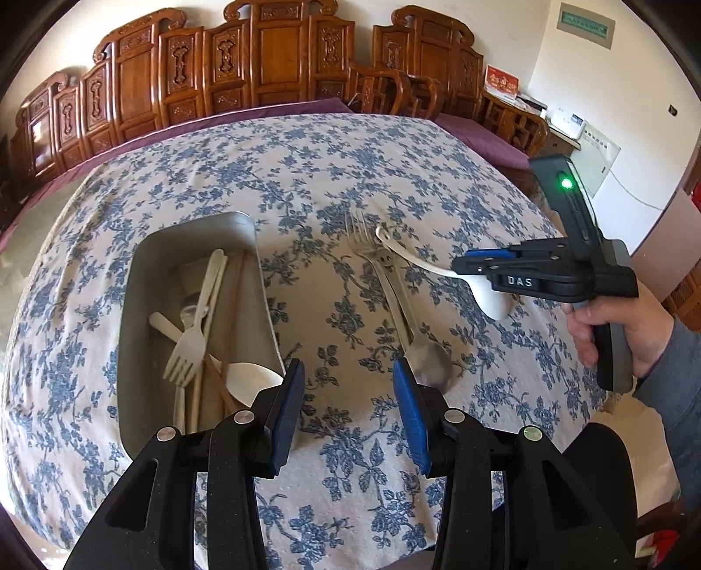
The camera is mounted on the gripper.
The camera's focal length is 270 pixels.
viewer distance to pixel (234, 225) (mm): 235
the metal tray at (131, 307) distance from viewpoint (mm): 166
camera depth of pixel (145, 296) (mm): 195
